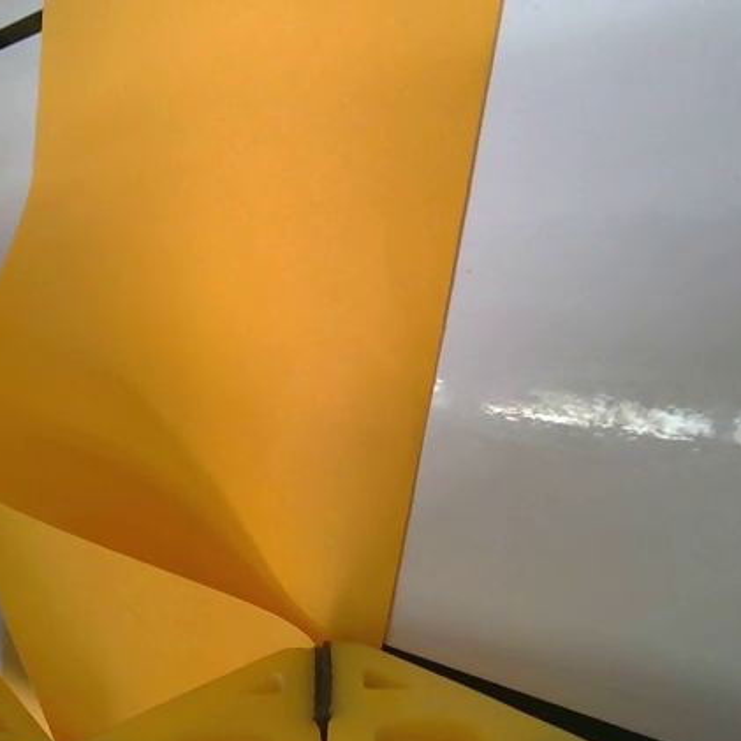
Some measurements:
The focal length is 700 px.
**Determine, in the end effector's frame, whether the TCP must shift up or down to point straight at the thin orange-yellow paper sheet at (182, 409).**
up

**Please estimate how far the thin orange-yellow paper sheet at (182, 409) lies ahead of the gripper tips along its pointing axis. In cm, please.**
3.3 centimeters

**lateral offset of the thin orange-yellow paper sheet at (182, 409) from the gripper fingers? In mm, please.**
left: 22 millimeters

